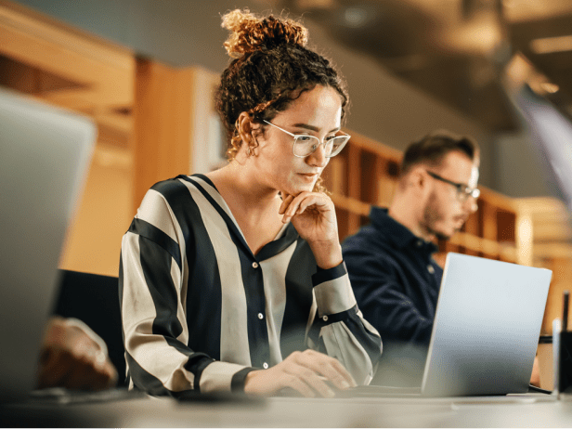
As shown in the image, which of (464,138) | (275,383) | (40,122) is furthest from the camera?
(464,138)

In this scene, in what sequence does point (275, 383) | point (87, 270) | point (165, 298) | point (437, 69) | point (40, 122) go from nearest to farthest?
point (40, 122), point (275, 383), point (165, 298), point (87, 270), point (437, 69)

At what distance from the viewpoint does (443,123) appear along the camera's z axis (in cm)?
541

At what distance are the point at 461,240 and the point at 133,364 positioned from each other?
384cm

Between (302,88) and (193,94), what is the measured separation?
1340 mm

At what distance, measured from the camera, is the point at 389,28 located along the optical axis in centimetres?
454

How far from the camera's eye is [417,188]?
85.1 inches

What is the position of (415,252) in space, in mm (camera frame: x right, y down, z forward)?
(398, 116, 2029)

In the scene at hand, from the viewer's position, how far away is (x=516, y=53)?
117cm

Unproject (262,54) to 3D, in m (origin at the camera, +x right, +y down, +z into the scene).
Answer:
(-0.04, -0.30, 1.23)

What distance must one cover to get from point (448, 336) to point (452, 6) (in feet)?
12.1

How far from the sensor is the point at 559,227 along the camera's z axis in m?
0.89

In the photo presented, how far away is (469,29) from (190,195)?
12.8ft

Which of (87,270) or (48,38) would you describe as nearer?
(87,270)

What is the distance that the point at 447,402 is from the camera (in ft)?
3.09

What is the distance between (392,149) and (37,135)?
3.55 meters

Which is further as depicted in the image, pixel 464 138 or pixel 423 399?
pixel 464 138

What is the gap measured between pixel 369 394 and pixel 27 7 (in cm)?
217

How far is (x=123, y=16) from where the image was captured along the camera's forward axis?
2.89m

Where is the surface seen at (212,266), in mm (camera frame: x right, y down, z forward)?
(-127, 90, 1151)

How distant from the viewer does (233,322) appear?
1.16 m

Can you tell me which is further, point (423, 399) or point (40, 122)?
point (423, 399)

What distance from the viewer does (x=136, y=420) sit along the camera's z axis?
0.66m
